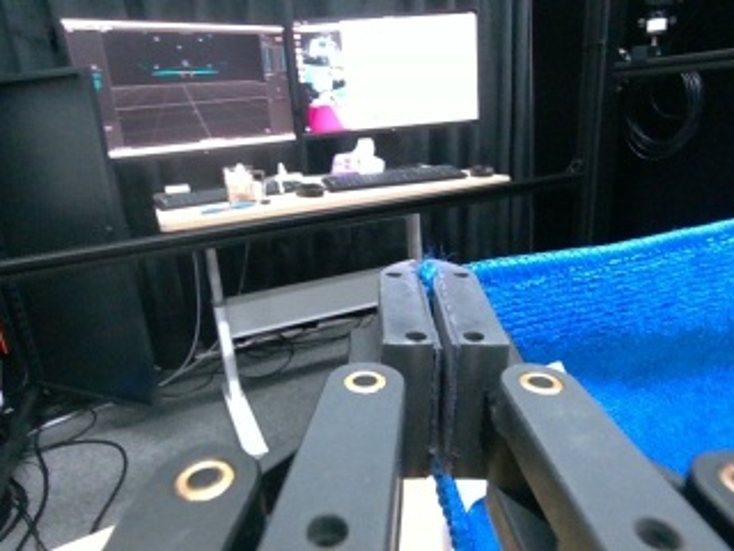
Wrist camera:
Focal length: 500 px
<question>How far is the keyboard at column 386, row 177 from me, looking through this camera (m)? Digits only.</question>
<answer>1.50</answer>
